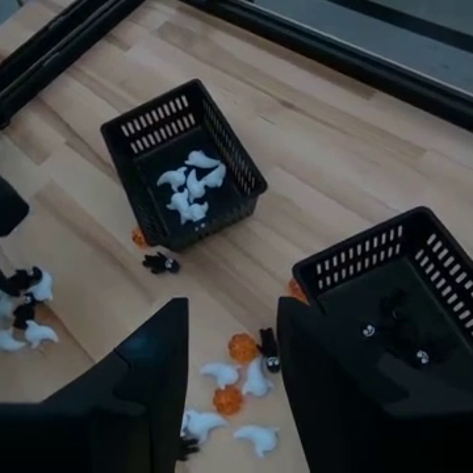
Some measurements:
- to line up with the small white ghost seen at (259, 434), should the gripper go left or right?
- Right.
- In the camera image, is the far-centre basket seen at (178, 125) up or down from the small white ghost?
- Up.
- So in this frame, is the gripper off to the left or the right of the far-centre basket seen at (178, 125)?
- Right.
